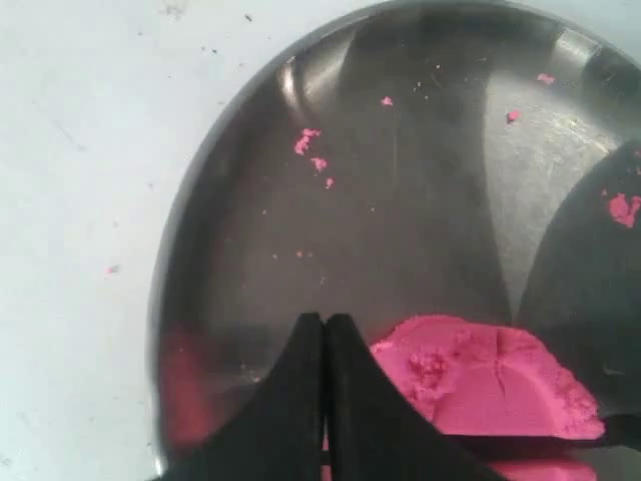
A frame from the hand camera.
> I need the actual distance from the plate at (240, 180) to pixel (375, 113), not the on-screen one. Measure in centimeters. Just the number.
6.3
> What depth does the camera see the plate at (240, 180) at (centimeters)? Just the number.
17.2
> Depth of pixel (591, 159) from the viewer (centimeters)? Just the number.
22.6
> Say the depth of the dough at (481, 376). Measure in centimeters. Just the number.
14.6
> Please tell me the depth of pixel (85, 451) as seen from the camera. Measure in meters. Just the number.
0.148
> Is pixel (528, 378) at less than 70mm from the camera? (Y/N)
N
